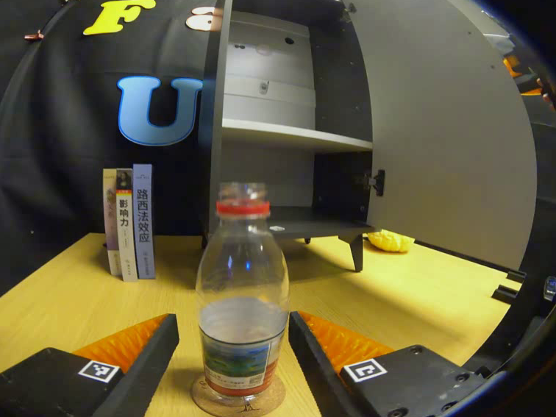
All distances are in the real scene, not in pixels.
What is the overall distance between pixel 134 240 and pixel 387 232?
69.4 centimetres

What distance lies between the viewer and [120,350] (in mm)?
78

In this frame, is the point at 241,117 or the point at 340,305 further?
the point at 241,117

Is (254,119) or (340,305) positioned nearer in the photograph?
(340,305)

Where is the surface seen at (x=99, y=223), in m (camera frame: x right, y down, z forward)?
(-0.605, 0.061, 0.636)

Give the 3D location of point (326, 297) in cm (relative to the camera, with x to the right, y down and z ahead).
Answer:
(9.9, 19.1, 41.9)

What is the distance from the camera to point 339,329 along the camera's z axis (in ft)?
0.403

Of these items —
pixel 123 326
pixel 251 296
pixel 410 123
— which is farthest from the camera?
pixel 410 123

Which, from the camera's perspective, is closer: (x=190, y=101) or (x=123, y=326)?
(x=123, y=326)

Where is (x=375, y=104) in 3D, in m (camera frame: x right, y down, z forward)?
(0.238, -0.267, 0.465)

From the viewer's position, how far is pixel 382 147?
1.524 feet

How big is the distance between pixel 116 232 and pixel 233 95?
513mm

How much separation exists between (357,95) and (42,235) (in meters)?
1.146

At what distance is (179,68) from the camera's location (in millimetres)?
653

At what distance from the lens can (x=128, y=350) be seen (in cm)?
8.0

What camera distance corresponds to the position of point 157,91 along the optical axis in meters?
0.635

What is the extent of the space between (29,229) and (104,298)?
635 mm

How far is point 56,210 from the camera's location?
21.44 inches

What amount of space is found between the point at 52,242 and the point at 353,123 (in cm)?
108.0

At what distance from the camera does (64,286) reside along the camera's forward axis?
280 mm

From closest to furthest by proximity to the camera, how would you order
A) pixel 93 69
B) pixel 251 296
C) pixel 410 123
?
pixel 251 296 < pixel 410 123 < pixel 93 69

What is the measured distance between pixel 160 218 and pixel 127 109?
0.454 meters

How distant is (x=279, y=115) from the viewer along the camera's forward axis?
66.6cm
